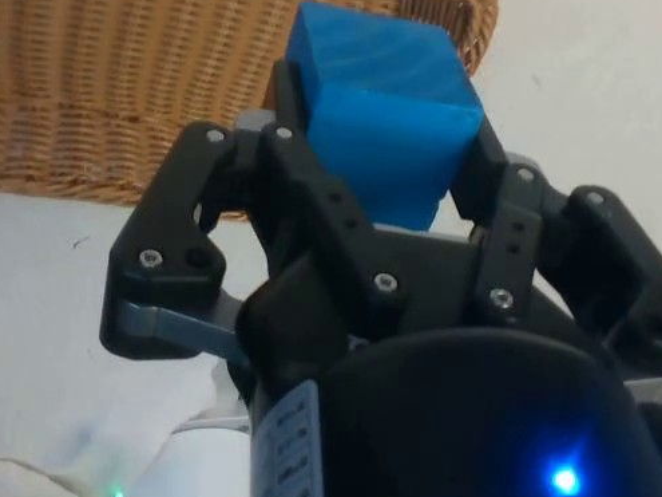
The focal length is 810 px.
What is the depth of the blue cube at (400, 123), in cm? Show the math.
Real size: about 4.3 cm
Opposite edges: (306, 105), (474, 137)
Apparent size = sqrt((474 - 306)^2 + (137 - 105)^2) = 171 px
Depth = focal length * real size / apparent size = 810 * 4.3 / 171 = 20.4 cm
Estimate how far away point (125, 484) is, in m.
0.75
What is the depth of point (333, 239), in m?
0.15
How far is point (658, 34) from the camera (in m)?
0.54
